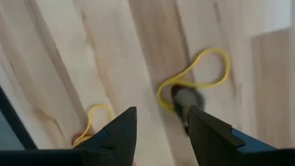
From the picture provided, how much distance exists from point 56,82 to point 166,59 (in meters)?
0.127

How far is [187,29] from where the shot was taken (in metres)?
0.158

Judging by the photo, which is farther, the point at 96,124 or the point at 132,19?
the point at 96,124

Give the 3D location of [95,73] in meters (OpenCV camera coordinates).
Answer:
(-0.056, -0.011, 0.186)

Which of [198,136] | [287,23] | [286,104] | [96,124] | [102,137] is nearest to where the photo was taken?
[102,137]

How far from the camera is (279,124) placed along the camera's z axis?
0.180 meters

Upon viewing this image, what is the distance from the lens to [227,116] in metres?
0.185

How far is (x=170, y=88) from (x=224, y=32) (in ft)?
0.241

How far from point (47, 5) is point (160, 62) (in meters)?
0.123

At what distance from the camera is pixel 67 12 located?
0.166m

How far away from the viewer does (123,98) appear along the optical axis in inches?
7.58

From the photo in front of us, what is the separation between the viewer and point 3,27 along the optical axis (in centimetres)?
18.0

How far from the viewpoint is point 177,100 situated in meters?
0.174

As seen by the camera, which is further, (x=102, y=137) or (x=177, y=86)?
(x=177, y=86)

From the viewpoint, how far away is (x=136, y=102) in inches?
7.57

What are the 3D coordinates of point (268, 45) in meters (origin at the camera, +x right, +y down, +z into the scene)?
(0.110, -0.034, 0.154)

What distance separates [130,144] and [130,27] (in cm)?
11.7
